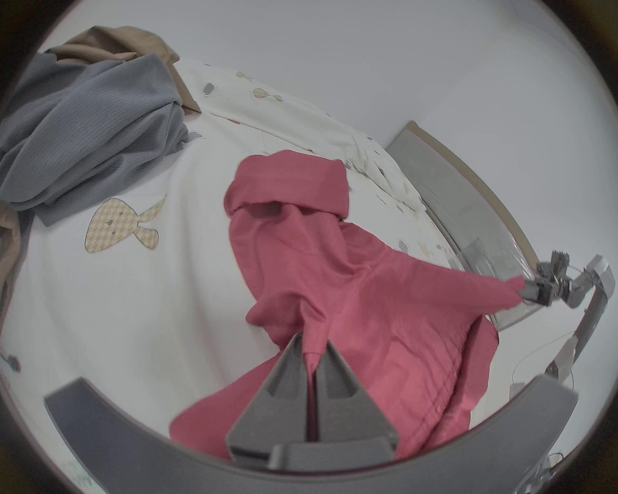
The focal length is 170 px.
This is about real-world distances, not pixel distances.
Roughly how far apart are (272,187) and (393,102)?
1.262 m

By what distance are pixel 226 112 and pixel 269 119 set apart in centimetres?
10.8

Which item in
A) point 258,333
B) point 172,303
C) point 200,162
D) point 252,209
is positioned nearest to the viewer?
point 172,303

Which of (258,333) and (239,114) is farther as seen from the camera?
(239,114)

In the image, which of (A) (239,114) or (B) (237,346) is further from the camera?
(A) (239,114)

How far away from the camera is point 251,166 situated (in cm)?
14.8

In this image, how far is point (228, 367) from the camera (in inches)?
3.41

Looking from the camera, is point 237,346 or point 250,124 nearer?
point 237,346

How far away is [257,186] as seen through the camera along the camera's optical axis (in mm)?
136

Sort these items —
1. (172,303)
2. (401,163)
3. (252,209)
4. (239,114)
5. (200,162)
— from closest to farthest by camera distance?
1. (172,303)
2. (252,209)
3. (200,162)
4. (239,114)
5. (401,163)

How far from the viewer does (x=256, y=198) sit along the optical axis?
0.437 feet

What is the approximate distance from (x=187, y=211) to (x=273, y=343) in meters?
0.133

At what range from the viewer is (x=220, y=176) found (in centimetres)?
17.6

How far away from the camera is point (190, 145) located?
17.8 cm

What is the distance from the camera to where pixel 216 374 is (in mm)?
80

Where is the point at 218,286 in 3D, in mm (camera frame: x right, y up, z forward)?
(-67, -29, 114)

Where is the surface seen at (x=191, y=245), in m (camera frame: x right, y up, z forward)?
(-0.093, 0.002, 0.116)

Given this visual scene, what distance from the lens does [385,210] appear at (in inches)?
16.54

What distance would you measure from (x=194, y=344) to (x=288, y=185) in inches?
5.49

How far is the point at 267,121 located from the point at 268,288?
422mm

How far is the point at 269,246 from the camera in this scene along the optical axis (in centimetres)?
12.9

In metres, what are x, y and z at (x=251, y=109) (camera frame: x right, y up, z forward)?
(-0.141, 0.340, 0.325)

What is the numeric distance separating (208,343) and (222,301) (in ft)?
0.103
